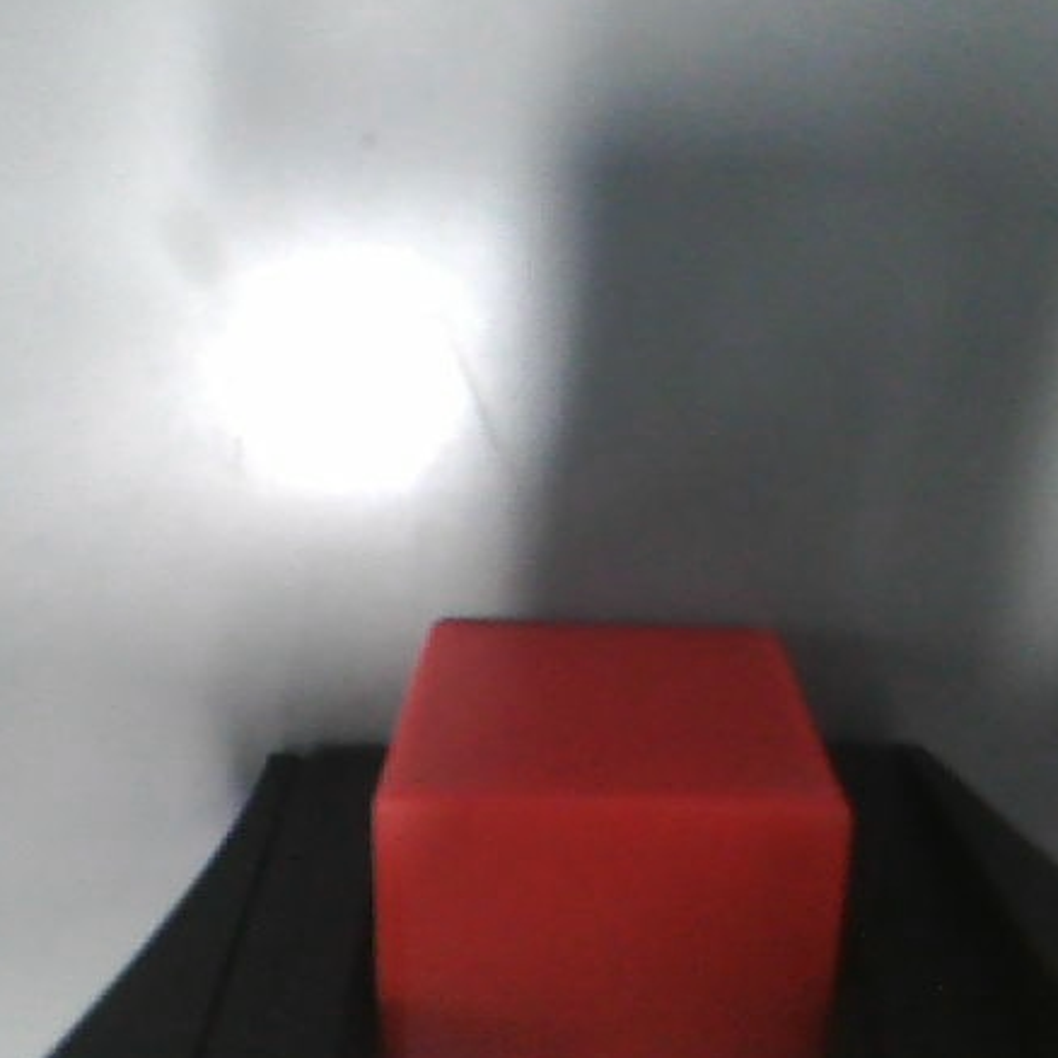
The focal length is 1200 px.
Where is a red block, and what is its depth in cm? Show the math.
Location: (612, 817)
Endpoints: (378, 875), (844, 875)
Size in pixels = 844 - 378 = 466 px
Physical size ~ 3.3 cm
Distance from the camera = focal length * physical size / size in pixels = 1200 * 3.3 / 466 = 8.5 cm
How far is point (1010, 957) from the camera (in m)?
0.084
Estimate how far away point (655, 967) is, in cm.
8.6
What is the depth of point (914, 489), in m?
0.112
